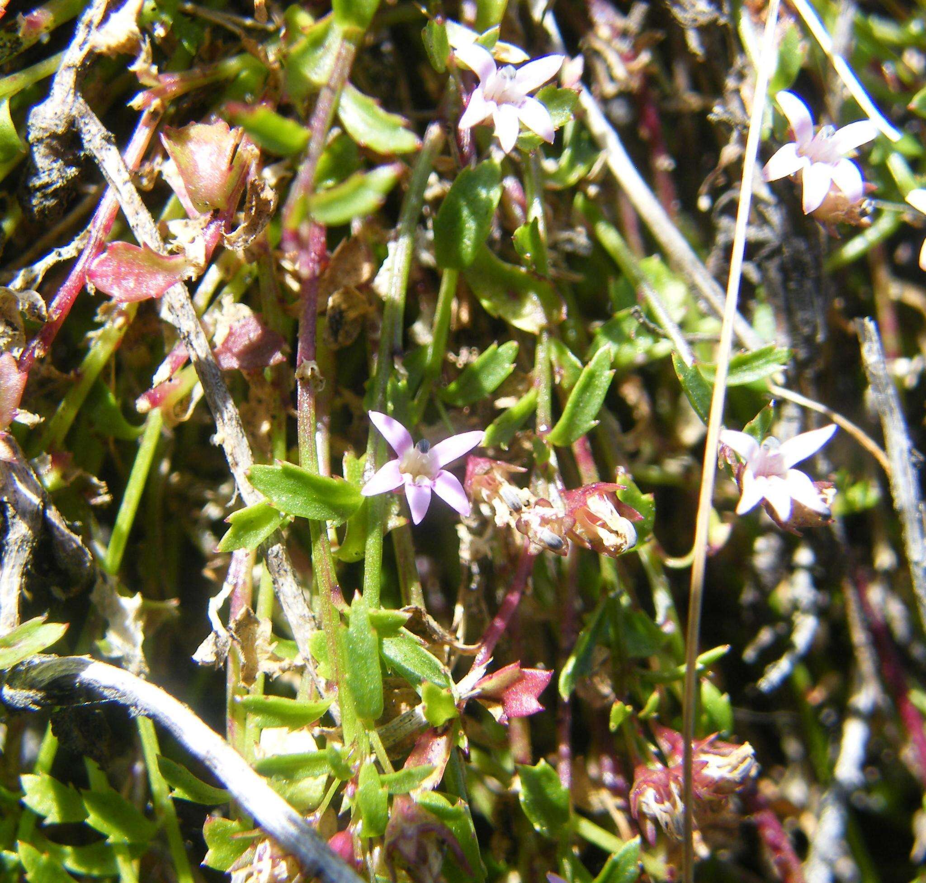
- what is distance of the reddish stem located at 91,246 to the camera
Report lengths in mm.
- 89 millimeters
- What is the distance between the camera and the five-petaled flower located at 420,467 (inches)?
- 3.3 inches
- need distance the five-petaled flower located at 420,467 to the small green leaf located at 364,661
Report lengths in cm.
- 1.6 centimeters
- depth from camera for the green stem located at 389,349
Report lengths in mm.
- 88 millimeters
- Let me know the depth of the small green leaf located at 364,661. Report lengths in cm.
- 7.8 centimeters
